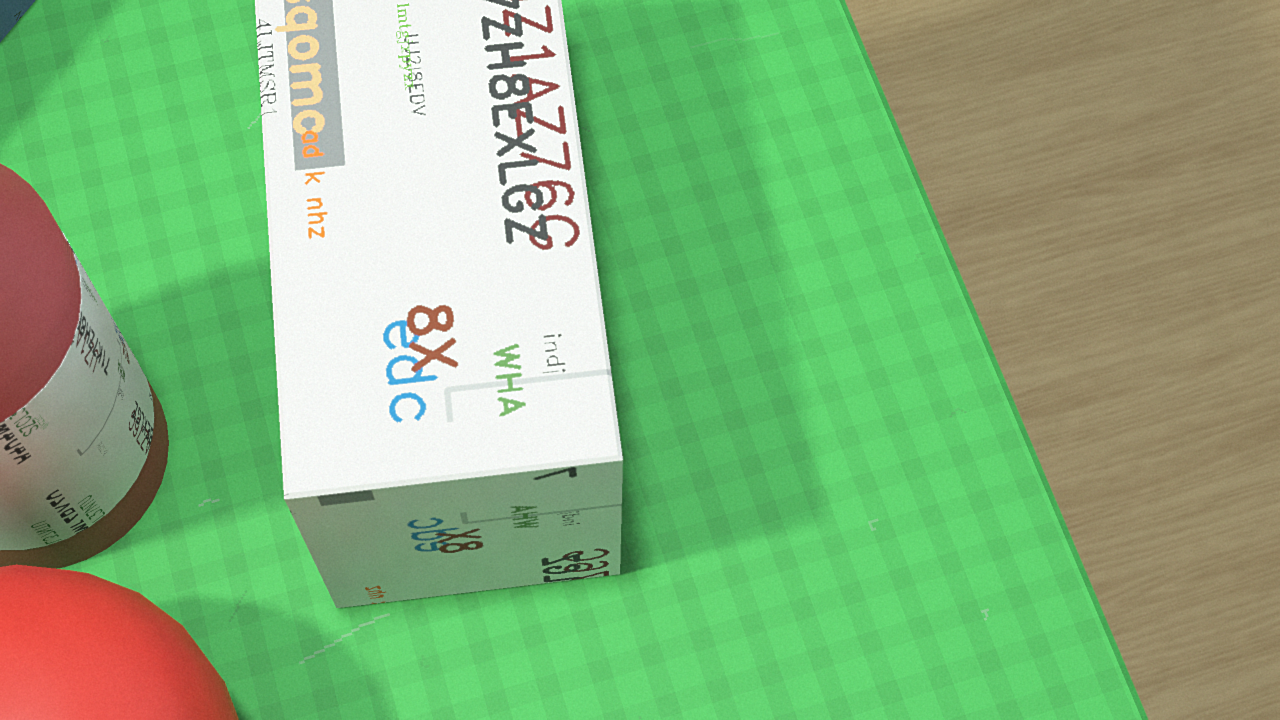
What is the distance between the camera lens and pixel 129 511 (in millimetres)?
394

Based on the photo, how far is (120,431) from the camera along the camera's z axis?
0.37 meters

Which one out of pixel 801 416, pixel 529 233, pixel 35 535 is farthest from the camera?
pixel 801 416

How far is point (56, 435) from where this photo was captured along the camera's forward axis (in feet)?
1.14

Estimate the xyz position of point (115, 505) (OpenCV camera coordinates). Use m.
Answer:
(-0.107, 0.030, 0.387)

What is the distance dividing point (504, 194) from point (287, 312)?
4.6 centimetres

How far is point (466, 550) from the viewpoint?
0.37 meters

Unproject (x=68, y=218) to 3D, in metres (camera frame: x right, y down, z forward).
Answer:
(-0.130, -0.032, 0.429)

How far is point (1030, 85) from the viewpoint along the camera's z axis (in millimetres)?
1472

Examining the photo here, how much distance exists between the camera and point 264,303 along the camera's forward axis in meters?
0.42

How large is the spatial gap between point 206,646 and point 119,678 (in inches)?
2.76

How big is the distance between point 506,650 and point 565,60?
122 millimetres

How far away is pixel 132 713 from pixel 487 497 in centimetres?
7.2

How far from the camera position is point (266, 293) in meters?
0.42

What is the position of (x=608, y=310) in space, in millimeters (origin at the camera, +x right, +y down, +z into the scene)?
(-7, -11, 422)

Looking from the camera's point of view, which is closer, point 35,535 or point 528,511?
point 528,511

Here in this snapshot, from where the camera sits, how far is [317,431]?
334 millimetres

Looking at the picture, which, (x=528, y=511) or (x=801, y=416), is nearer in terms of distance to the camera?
(x=528, y=511)

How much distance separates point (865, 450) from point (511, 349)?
102mm

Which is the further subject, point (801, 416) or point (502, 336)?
point (801, 416)

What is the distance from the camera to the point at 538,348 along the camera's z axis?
1.118 feet

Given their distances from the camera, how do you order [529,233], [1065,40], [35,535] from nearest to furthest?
1. [529,233]
2. [35,535]
3. [1065,40]

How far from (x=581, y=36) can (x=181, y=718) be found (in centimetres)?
19.8
